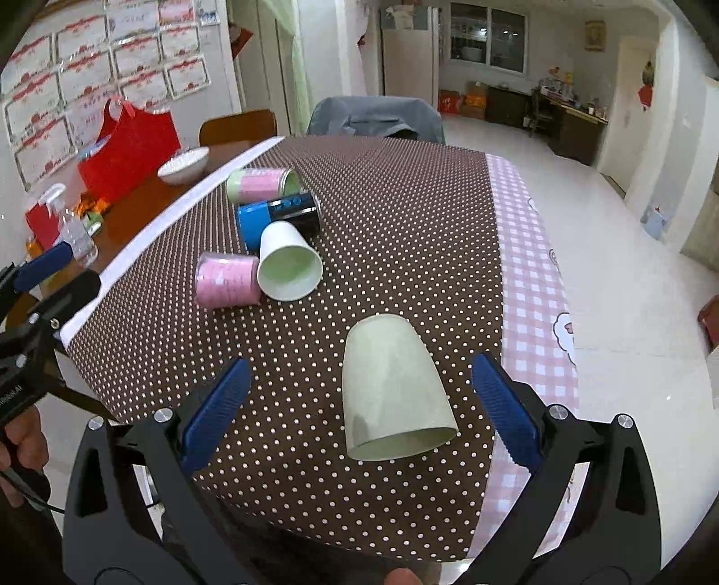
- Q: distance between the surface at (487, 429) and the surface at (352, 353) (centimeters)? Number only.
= 13.7
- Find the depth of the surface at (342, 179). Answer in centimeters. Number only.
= 52.5
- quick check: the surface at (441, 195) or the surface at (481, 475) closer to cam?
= surface at (481, 475)
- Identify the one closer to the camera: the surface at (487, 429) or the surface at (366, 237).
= surface at (487, 429)
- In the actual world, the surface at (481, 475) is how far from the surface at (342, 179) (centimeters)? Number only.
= 52.2
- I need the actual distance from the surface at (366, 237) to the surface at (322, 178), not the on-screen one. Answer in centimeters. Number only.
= 22.4
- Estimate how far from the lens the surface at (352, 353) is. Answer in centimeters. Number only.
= 20.5
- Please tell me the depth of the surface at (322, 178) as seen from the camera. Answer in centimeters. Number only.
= 53.6
